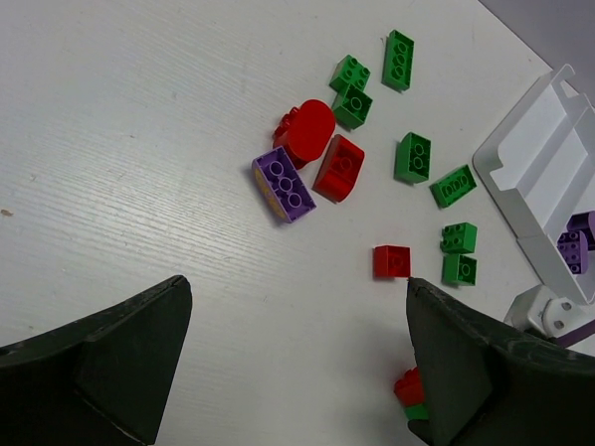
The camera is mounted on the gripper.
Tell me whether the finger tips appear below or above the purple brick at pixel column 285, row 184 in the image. below
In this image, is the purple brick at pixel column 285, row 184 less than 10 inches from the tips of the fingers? yes
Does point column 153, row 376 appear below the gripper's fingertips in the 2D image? yes
